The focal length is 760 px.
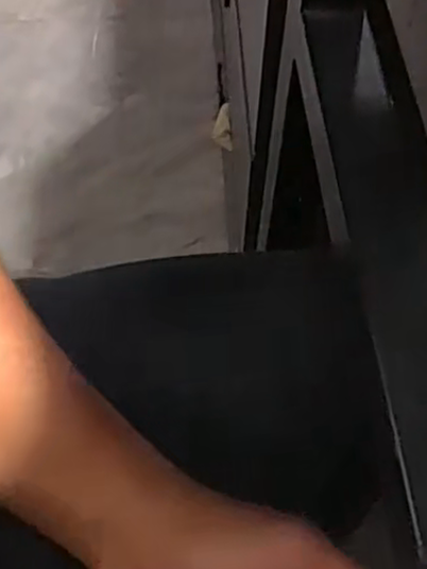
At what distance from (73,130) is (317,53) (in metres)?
0.851

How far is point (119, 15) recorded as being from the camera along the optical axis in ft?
4.060

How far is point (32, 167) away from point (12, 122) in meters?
0.110

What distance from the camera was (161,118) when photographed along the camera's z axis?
46.16 inches

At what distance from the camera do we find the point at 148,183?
1.095 m

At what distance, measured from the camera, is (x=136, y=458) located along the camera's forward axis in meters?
0.319

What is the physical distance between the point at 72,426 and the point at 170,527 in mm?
54

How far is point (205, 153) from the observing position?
107.2cm

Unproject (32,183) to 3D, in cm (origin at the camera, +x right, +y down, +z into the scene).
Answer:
(-26.4, -15.1, 111.9)

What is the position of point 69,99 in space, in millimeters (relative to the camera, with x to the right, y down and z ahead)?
(-230, -298, 1203)

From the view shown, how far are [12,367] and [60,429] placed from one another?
0.099ft

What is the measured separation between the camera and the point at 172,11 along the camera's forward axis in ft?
4.039

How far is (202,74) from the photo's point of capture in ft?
3.747

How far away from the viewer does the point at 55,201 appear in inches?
43.83

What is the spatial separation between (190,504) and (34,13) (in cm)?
111.0

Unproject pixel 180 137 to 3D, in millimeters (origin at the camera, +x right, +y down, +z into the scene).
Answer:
(-49, -217, 1101)

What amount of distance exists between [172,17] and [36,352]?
3.390ft

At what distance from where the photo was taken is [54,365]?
31.9 centimetres
